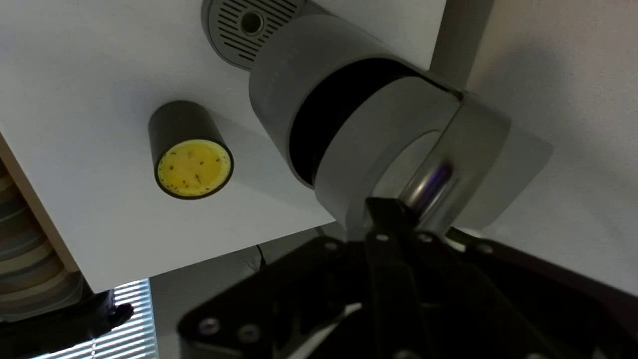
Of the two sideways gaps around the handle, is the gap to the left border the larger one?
yes

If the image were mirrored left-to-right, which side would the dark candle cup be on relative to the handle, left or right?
right

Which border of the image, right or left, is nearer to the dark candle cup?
left

